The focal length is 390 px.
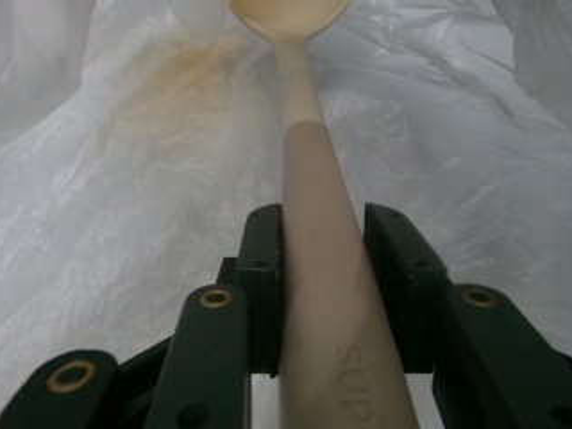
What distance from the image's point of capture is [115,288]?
0.166m

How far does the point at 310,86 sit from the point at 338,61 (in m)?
0.090

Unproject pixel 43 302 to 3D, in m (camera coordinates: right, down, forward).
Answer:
(-0.101, 0.037, 0.160)

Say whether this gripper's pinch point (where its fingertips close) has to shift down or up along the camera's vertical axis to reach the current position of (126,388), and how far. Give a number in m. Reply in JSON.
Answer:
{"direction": "down", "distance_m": 0.021}

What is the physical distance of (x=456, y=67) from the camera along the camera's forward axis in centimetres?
26.6

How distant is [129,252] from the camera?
0.175m

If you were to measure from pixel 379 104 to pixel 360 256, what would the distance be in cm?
17.6

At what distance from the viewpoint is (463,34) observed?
0.947ft

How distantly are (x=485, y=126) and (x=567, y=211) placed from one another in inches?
2.63

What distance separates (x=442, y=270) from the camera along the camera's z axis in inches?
2.87

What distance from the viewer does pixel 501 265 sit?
186 millimetres

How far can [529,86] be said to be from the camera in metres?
0.260

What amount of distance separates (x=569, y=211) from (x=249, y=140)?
176 millimetres

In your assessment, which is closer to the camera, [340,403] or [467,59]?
[340,403]

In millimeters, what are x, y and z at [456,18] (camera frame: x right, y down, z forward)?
(133, -152, 301)

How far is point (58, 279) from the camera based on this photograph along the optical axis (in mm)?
165

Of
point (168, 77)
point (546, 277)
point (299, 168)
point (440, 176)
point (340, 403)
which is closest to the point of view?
point (340, 403)

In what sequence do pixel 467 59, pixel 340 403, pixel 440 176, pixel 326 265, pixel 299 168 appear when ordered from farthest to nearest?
pixel 467 59
pixel 440 176
pixel 299 168
pixel 326 265
pixel 340 403

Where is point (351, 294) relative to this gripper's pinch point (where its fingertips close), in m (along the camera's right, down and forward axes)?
(0.004, 0.008, -0.036)

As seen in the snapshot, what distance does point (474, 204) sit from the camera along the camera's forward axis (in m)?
0.204

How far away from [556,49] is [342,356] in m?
0.317

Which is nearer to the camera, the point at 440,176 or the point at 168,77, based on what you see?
the point at 440,176

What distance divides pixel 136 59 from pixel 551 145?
26.1cm

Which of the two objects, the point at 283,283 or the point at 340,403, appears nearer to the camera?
the point at 340,403

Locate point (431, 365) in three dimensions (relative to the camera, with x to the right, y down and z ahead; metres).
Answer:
(0.028, 0.029, 0.074)

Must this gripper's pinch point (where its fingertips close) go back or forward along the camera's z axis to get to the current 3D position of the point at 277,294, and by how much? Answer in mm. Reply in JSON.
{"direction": "back", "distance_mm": 38}

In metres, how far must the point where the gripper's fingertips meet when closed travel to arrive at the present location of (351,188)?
0.097
